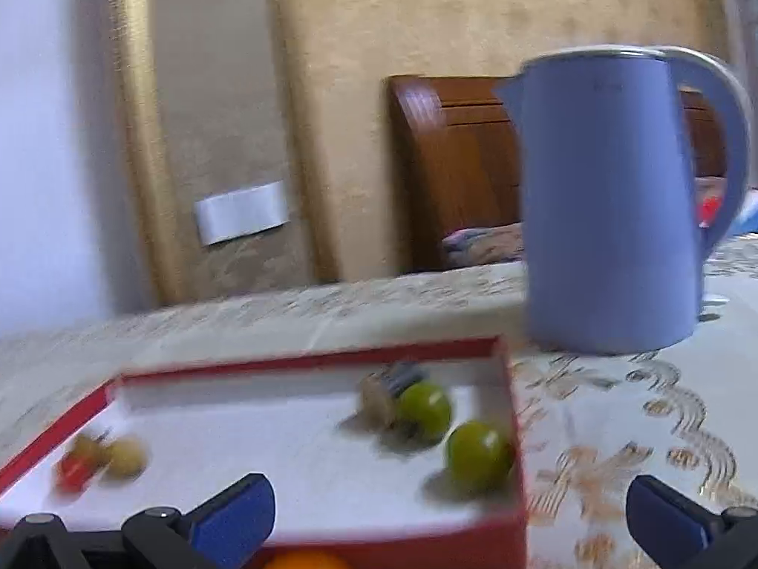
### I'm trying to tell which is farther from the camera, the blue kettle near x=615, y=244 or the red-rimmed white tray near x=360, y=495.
The blue kettle.

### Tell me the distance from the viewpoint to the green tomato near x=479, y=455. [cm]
25.7 cm.

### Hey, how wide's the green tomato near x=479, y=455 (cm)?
3.4 cm.

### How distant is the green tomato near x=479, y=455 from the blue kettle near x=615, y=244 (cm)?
20.9 cm.

